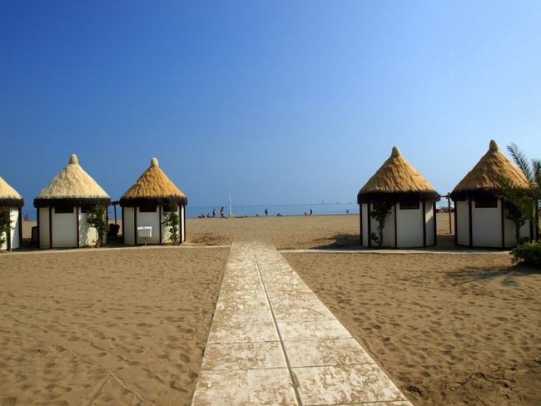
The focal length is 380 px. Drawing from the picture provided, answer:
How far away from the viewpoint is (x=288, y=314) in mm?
5875

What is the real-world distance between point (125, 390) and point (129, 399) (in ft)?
0.67

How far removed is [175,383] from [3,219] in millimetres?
14268

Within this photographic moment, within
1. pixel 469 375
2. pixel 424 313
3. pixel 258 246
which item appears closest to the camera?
pixel 469 375

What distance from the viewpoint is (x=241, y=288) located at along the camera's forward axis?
7.77m

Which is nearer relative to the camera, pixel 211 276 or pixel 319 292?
pixel 319 292

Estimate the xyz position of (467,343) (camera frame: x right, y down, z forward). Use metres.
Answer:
(2.50, 1.78, 4.79)

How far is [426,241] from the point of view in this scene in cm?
1490

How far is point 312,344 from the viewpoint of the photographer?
184 inches

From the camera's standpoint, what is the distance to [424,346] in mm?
4712

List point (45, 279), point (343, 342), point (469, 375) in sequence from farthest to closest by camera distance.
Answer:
1. point (45, 279)
2. point (343, 342)
3. point (469, 375)

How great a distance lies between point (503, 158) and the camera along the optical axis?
14895mm

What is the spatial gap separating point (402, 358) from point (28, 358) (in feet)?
14.4

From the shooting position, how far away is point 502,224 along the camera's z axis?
13.6 m

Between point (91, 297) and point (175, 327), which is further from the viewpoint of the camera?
point (91, 297)

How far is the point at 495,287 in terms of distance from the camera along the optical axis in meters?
7.68

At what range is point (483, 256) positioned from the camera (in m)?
12.0

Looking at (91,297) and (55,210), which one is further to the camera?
(55,210)

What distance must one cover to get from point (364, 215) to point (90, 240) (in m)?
11.6

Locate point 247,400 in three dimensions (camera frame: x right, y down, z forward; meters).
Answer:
(-0.20, 1.77, 3.38)

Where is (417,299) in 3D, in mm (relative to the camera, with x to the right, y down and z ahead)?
(2684, 1759, 6892)

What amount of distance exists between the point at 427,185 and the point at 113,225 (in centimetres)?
1482

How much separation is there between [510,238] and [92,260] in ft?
47.5
